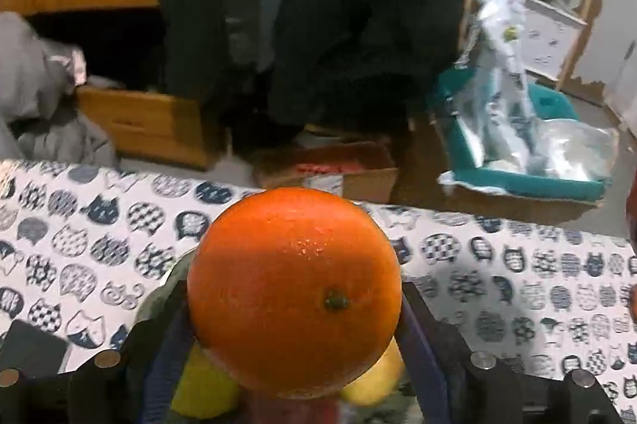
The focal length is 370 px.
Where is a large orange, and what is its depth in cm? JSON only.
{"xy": [293, 285], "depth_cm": 9.1}
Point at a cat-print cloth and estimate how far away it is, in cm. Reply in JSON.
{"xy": [64, 250], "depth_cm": 32.5}
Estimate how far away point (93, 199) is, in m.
0.364
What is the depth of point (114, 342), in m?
0.289
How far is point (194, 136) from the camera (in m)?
0.792
